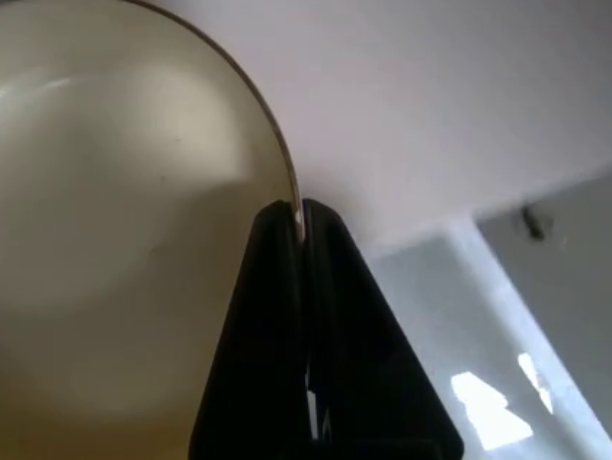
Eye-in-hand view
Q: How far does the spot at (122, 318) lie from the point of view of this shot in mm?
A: 181
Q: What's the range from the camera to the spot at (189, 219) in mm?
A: 176
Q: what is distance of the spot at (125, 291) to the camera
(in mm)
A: 181
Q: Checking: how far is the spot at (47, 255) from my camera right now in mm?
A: 181
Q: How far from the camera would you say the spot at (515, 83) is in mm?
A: 150
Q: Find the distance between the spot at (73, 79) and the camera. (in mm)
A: 172
